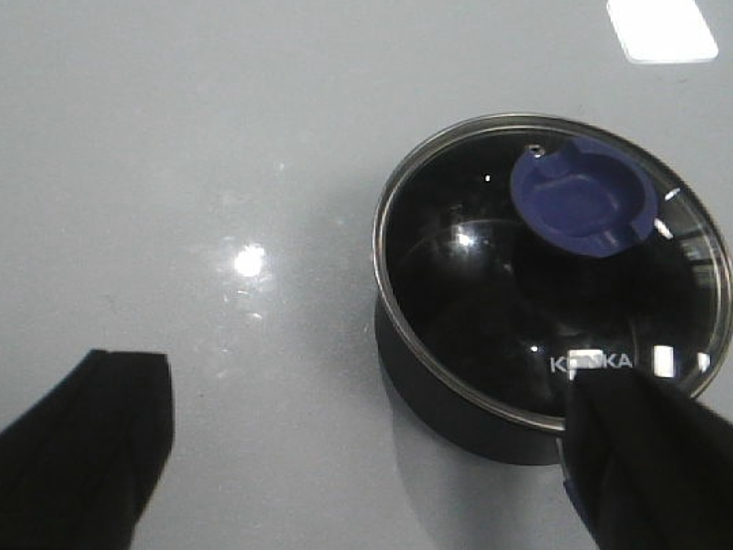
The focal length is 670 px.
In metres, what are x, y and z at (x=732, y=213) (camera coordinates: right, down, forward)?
(0.250, -0.042, 0.456)

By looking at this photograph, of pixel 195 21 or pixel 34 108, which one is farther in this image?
pixel 195 21

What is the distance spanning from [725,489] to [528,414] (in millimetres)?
209

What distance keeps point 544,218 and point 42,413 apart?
0.733 ft

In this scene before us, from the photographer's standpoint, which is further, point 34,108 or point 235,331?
point 34,108

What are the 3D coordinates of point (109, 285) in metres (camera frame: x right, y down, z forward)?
(-0.153, 0.006, 0.402)

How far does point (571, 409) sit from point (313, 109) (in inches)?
15.93

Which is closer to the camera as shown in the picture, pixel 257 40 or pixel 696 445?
pixel 696 445

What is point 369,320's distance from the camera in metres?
0.402

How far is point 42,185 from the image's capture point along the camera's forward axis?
43.3 cm

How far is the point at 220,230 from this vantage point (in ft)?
1.395

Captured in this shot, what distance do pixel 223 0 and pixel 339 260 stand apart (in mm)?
255

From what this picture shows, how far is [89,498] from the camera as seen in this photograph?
0.078 m

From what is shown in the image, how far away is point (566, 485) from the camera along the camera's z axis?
344mm

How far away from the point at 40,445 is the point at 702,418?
85 millimetres

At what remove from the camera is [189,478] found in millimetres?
353

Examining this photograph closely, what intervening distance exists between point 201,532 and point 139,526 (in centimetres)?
3.1

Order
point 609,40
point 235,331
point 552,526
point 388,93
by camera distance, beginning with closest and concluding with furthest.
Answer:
point 552,526 → point 235,331 → point 388,93 → point 609,40

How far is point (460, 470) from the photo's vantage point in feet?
1.191

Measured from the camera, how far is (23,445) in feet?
0.281

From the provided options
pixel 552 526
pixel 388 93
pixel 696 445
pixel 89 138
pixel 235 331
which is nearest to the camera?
pixel 696 445

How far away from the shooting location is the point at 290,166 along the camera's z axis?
45.3cm

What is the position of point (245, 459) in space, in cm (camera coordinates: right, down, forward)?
(-6.4, 9.7, 36.0)
